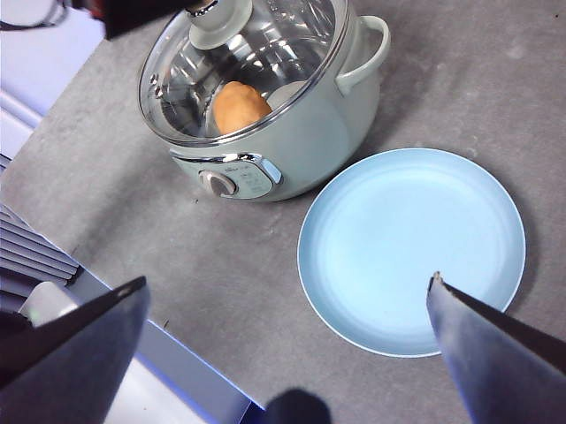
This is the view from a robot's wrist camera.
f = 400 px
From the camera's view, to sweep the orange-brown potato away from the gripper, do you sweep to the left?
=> Yes.
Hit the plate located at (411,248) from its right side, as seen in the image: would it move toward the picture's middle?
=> Yes.
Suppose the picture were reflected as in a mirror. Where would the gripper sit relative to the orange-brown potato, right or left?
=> Left.
